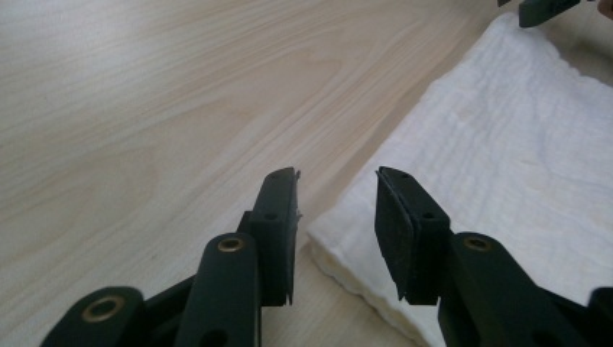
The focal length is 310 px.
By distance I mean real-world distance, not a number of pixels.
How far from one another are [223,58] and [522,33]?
259 millimetres

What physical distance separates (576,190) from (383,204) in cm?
17.4

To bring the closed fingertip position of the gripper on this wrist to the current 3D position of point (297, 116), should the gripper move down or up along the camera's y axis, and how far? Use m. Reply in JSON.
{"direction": "up", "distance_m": 0.038}

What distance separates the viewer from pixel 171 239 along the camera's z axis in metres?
0.13

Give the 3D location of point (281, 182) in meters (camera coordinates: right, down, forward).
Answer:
(-0.007, 0.003, 0.094)

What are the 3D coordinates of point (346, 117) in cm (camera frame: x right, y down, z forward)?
(2.4, -3.2, 18.4)

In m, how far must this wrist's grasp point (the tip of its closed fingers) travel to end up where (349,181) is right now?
0.05

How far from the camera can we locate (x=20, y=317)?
4.03 inches

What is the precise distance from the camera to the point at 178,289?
0.218 feet

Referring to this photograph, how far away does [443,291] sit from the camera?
0.244 ft

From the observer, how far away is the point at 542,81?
0.25 metres

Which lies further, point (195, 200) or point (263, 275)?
point (195, 200)

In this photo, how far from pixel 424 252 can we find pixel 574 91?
0.28 meters

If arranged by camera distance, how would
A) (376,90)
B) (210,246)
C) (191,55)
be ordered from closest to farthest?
(210,246) → (191,55) → (376,90)

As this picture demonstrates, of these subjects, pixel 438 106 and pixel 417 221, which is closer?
pixel 417 221

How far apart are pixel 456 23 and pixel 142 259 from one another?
30.8 centimetres

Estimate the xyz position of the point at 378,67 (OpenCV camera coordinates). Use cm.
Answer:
(5.1, -7.4, 21.8)

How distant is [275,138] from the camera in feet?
0.54

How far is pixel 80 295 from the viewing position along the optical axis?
109mm

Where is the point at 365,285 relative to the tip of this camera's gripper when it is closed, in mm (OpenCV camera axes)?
(14, 39, 14)

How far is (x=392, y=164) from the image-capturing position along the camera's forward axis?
0.537 ft

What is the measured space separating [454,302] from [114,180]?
0.440 feet

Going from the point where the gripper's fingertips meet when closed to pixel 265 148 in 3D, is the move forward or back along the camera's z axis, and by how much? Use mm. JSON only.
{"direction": "forward", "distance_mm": 47}

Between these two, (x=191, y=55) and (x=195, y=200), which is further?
(x=191, y=55)

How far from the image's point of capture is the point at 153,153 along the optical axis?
144 mm

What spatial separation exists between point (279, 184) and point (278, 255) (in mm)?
25

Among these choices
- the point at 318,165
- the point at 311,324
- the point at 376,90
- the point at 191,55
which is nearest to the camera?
the point at 311,324
